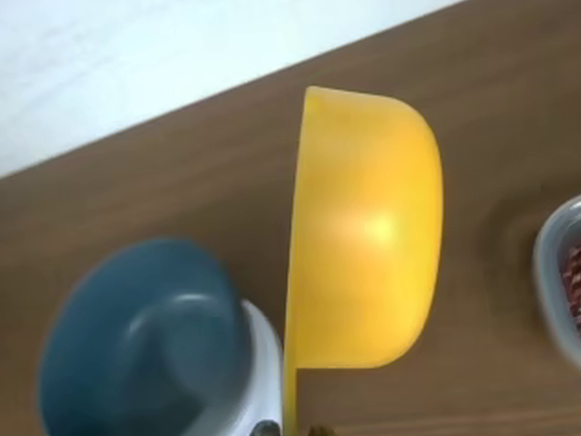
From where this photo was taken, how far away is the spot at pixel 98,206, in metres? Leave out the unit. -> 0.678
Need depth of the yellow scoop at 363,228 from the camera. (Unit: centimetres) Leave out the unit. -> 9.4
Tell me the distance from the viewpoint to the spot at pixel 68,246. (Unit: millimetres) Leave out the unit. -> 666
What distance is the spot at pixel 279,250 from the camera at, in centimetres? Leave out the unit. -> 53.1
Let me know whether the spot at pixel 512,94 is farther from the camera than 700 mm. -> no
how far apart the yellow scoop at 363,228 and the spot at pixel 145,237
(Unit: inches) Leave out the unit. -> 21.5
